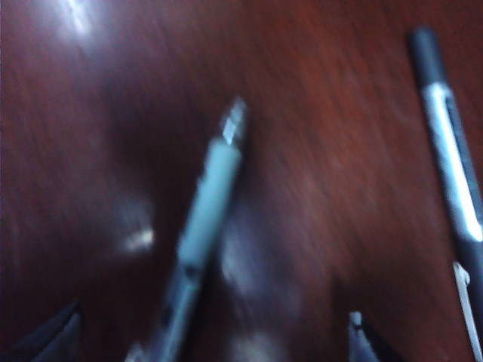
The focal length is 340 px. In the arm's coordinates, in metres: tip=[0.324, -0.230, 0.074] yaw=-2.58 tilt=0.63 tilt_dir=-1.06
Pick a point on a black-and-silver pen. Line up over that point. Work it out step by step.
Black-and-silver pen: pixel (456, 171)
Going straight down, the gripper lands at: (218, 300)
Error right in the picture ≈ 0.085 m
Error up in the picture ≈ 0.047 m
Picture right, in the arm's axes = (cos(yaw), sin(yaw)) = (cos(-2.58), sin(-2.58)) = (-0.846, -0.533)
Picture up, in the arm's axes = (-sin(yaw), cos(yaw)) = (0.533, -0.846)
Move = error right × picture right + error up × picture up = 0.085 × (-0.846, -0.533) + 0.047 × (0.533, -0.846) = (-0.047, -0.085) m
Target = tip + move = (0.324, -0.230) + (-0.047, -0.085) = (0.277, -0.315) m
Distance to move = √((-0.047)² + (-0.085)²) = 0.097 m
Lined up already (within 0.02 m)? 0.097 ≥ 0.02, so no
